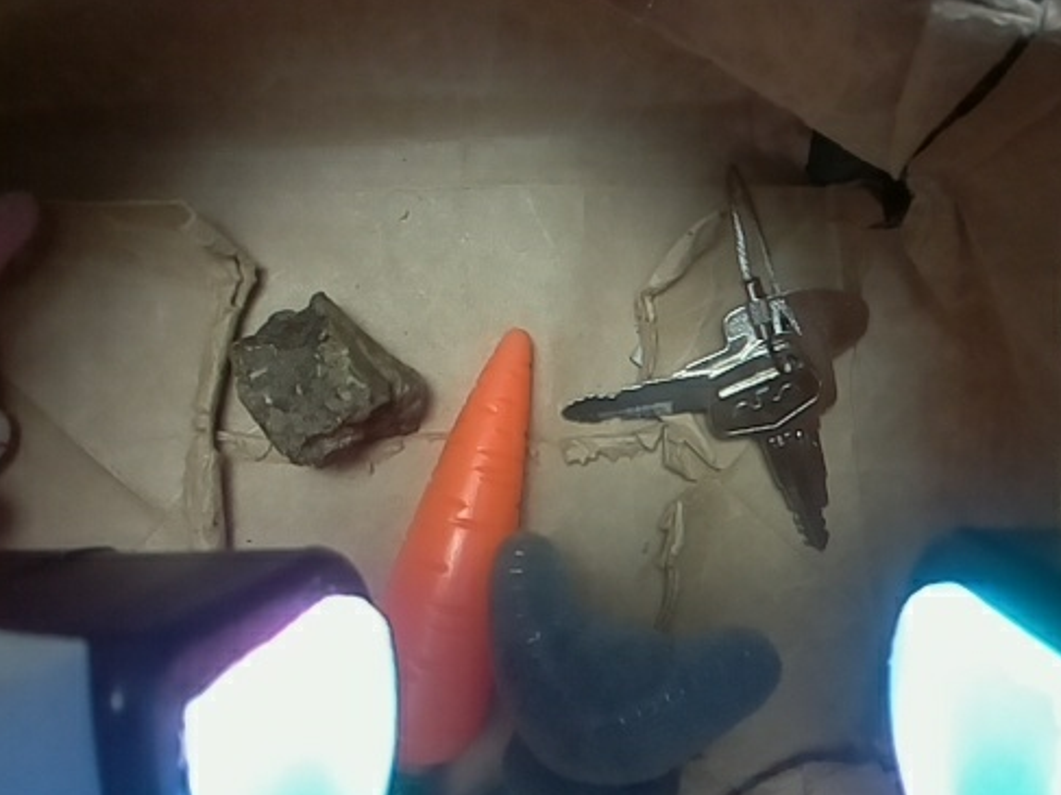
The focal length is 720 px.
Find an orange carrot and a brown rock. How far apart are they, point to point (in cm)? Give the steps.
Orange carrot: pixel (469, 530), depth ≈ 15.5 cm
Brown rock: pixel (321, 380), depth ≈ 14.6 cm
Difference in the image plane ≈ 4.4 cm
Depth difference = 15.5 - 14.6 = 0.9 cm
Straight-line distance = √(difference in the image plane² + depth difference²) = √(4.4² + 0.9²) = 4.5 cm
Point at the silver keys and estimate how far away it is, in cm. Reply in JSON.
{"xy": [744, 384], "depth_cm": 18.6}
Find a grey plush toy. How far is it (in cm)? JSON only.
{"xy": [628, 671], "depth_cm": 13.5}
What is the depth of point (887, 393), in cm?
19.0
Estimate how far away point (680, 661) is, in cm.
13.7
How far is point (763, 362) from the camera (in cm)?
18.6
